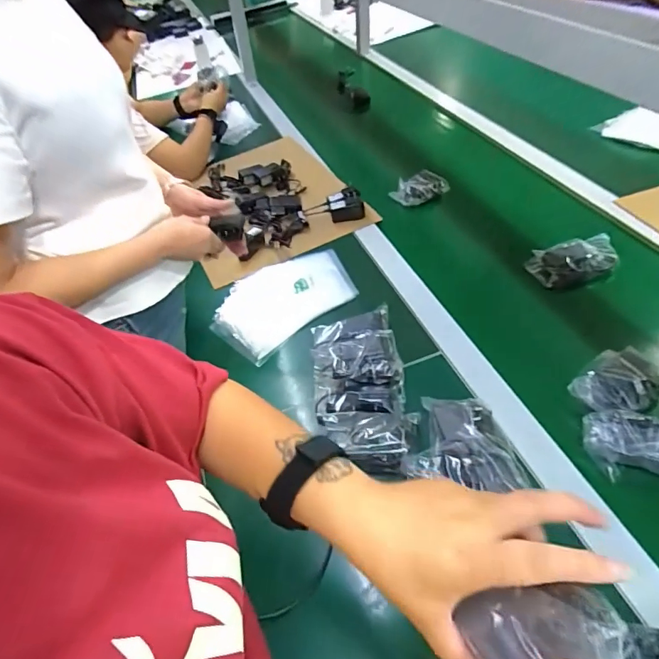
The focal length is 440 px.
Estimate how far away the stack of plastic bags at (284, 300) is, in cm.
85.5
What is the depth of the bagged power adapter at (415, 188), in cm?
101.9
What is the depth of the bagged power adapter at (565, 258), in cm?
78.9
